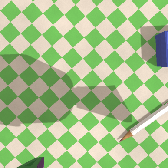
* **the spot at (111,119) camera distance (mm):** 229
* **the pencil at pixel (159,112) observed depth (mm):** 219
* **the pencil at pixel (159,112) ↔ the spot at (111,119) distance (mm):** 50
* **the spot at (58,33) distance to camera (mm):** 224
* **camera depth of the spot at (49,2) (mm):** 221
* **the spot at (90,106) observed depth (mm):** 229
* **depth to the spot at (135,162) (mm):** 232
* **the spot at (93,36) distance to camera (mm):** 223
